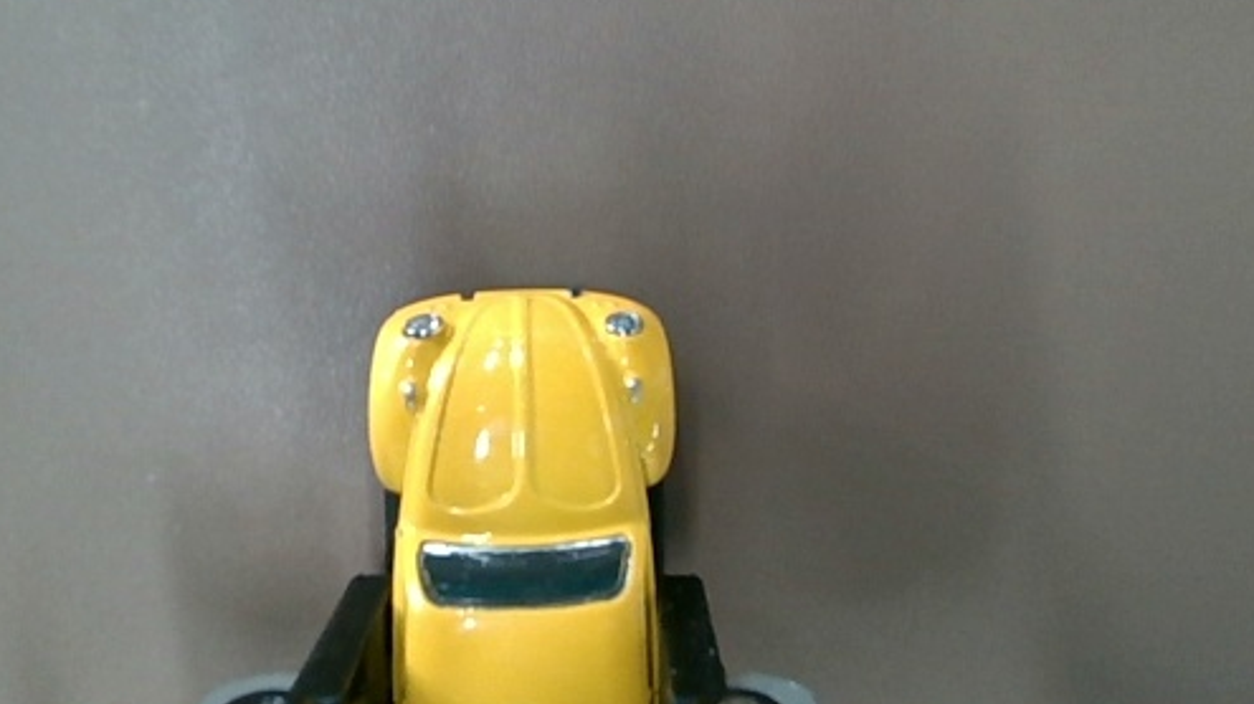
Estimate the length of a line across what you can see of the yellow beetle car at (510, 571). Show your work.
Physical size ~ 3.6 cm
Edge pixels: (393, 571), (654, 571)
Apparent size = 654 - 393 = 261 px
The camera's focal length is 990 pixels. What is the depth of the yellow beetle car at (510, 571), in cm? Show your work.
Depth = focal length * physical size / apparent size = 990 * 3.6 / 261 = 13.7 cm
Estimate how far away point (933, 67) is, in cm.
16.7
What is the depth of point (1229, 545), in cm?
17.3
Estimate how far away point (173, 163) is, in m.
0.159
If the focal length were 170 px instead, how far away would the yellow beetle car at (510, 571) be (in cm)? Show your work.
Depth = focal length * physical size / apparent size = 170 * 3.6 / 261 = 2.3 cm
